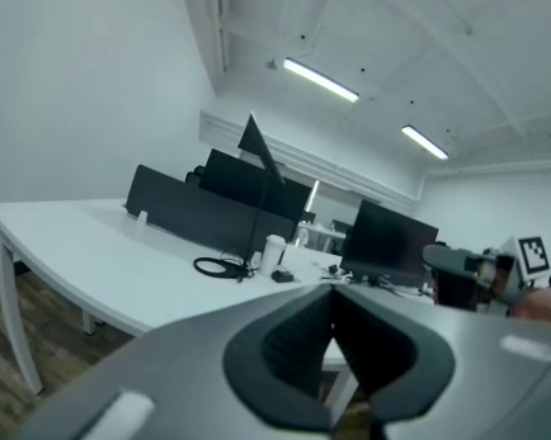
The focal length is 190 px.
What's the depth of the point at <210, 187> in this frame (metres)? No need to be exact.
roughly 1.07 metres
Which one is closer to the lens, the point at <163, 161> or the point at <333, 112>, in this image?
the point at <163, 161>
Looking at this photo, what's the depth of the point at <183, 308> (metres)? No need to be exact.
roughly 0.48 metres
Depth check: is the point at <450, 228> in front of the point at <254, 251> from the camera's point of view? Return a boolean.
false
